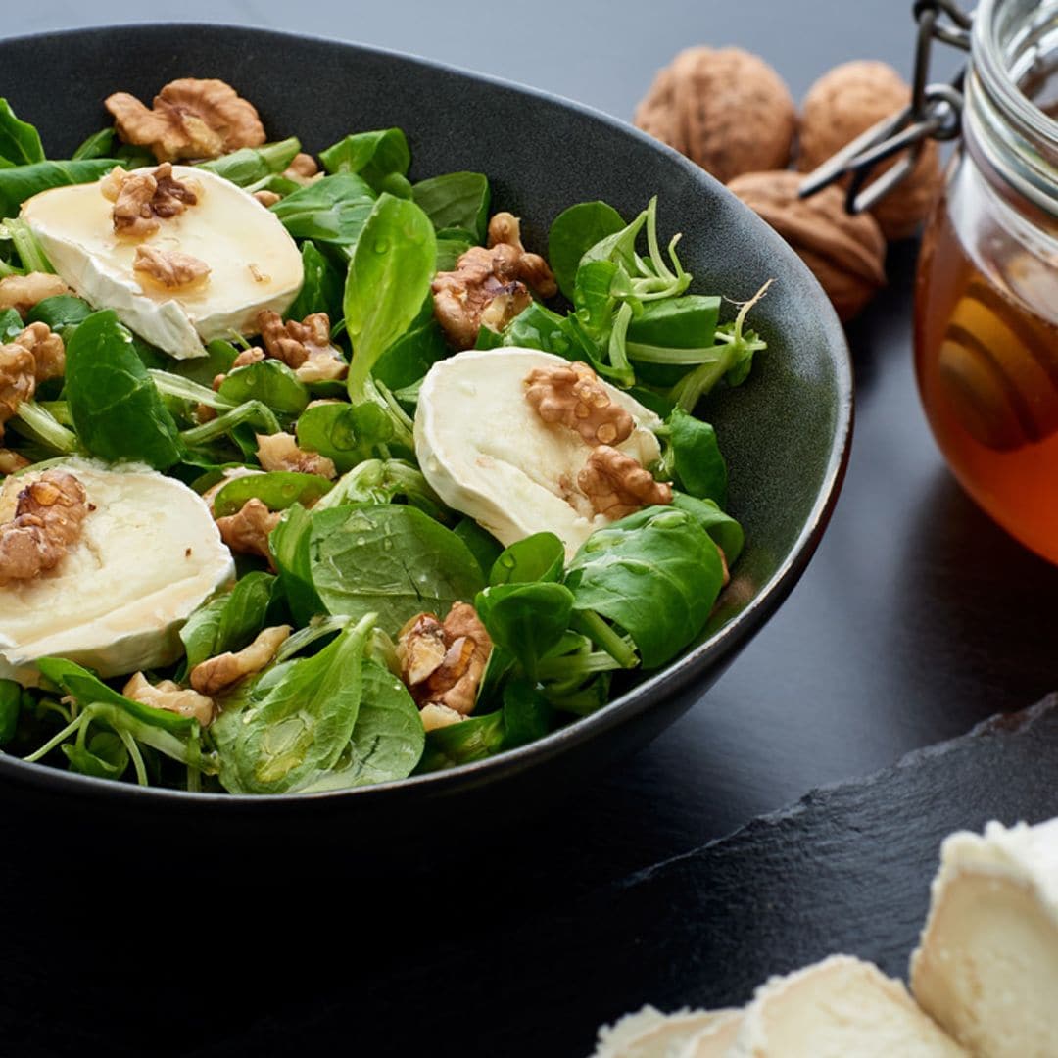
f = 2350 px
Let's figure out how wide the whole walnut seen at column 854, row 118 is. (Unit: metres) No need to be exact. 0.03 meters.
Sanity check: how long is the goat cheese slice seen at column 196, row 233 really? (Unit: metres) No need to be exact. 0.05 meters.
How long is the chopped walnut piece seen at column 188, row 120 in reality? (Unit: metres) No need to be exact. 0.03 meters.
Distance of the chopped walnut piece seen at column 188, row 120 from the lens? (Unit: metres) No need to be exact. 0.47 meters.
In the actual world, the whole walnut seen at column 854, row 118 is how far from the green leaf seen at column 385, row 283? (Unit: metres) No need to be exact. 0.16 meters.
